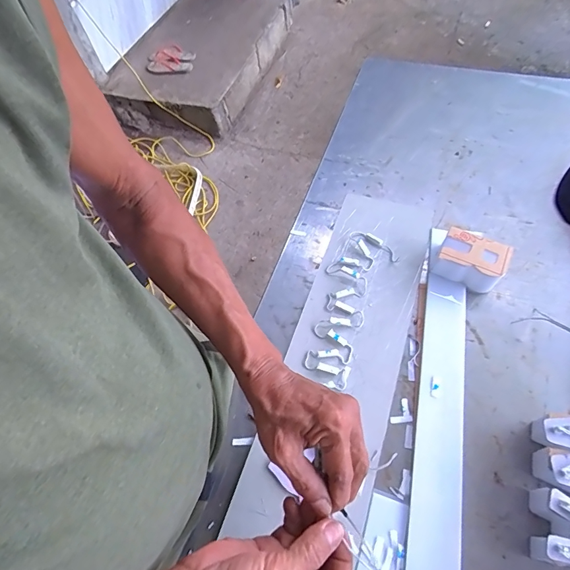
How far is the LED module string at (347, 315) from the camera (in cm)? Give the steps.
Edge pixels: (383, 239), (323, 384)
Actual span ≈ 21.1 cm
Apparent span = √((383 - 323)² + (384 - 239)²) = 157 px
Focal length ≈ 390 px
Distance = focal length · actual span / apparent span = 390 · 21.1 / 157 = 52.4 cm
